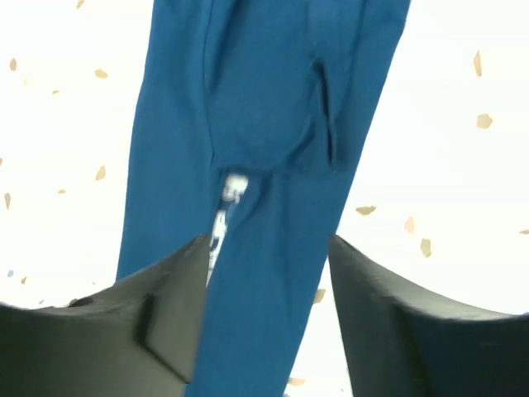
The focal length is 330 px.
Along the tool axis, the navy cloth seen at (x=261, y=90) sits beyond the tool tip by 18.1 centimeters.
